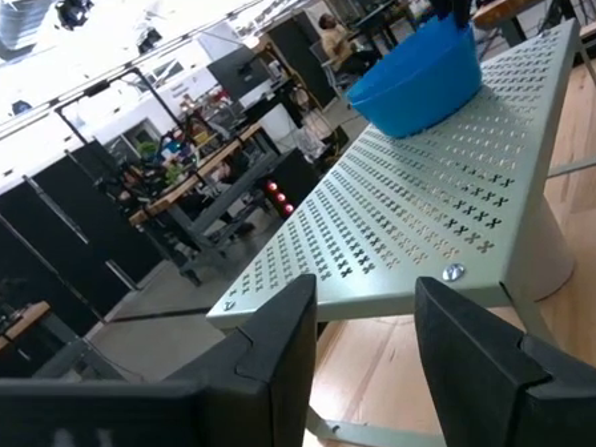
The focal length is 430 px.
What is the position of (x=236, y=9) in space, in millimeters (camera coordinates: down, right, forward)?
(-2191, -628, 4464)

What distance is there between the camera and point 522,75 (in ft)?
1.025

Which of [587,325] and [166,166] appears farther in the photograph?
[166,166]

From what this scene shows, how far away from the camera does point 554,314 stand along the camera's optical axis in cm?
29.2

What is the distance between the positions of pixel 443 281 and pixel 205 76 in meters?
4.623

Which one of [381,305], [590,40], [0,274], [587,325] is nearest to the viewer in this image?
[381,305]

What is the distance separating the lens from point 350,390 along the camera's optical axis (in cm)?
36.7

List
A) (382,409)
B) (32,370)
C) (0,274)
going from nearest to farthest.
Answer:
(382,409)
(32,370)
(0,274)

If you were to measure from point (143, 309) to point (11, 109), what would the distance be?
211.7 centimetres

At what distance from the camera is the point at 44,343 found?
97.26 inches

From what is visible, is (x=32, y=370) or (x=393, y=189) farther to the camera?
(x=32, y=370)

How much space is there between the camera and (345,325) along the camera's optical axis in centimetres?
45.6

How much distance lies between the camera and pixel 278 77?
4.532 metres

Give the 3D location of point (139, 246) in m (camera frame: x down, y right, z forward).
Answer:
(0.249, -1.688, 4.753)

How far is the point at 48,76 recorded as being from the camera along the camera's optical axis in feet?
12.958

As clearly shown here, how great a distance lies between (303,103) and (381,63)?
4647 mm

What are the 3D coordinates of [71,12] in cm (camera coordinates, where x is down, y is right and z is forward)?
(-168.3, -180.2, 356.6)

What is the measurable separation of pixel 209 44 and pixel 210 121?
99.5 cm

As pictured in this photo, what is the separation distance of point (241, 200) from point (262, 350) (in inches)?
162.58

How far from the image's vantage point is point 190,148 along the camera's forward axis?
371.6cm

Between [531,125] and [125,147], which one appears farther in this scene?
[125,147]

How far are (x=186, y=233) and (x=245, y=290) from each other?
11.035ft

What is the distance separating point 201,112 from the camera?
13.254ft
